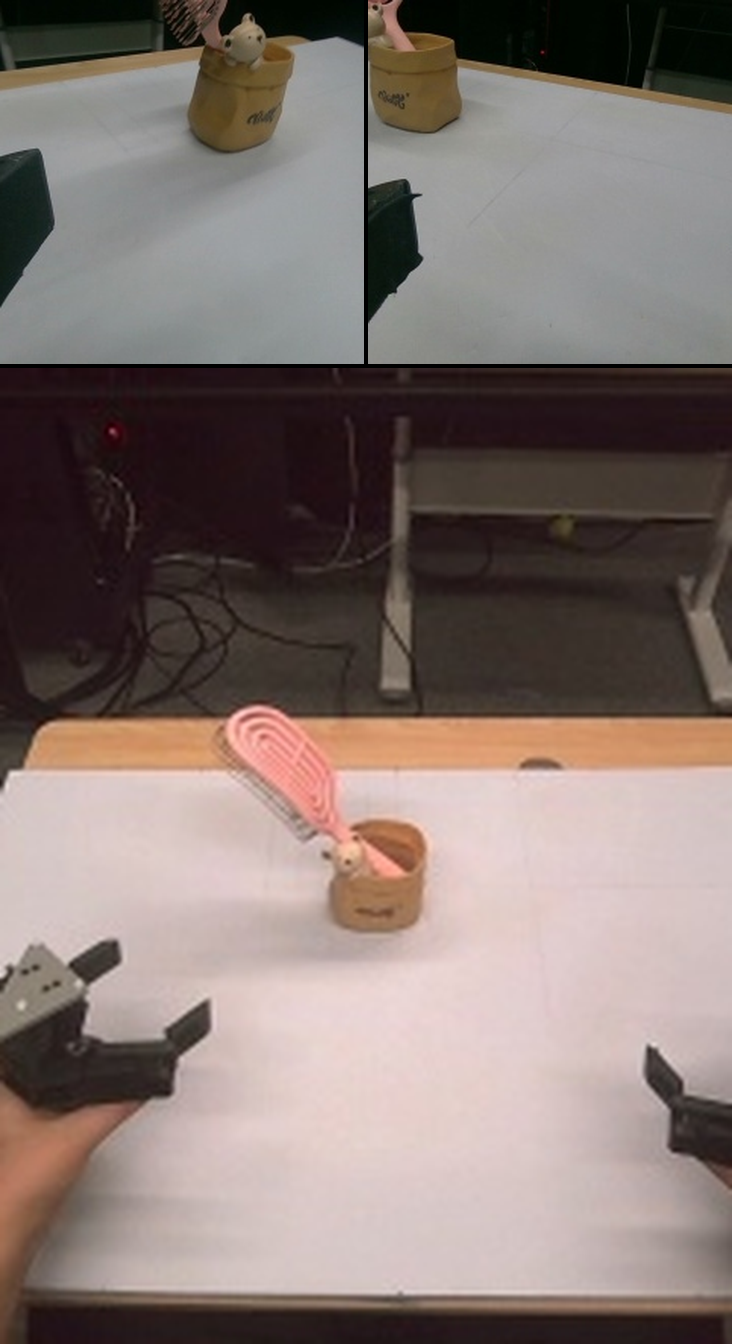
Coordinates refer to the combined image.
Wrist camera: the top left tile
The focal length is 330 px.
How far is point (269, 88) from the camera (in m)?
0.26
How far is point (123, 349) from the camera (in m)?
0.15
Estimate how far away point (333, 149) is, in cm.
31.0
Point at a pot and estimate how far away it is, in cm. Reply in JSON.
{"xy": [240, 96], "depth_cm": 25.5}
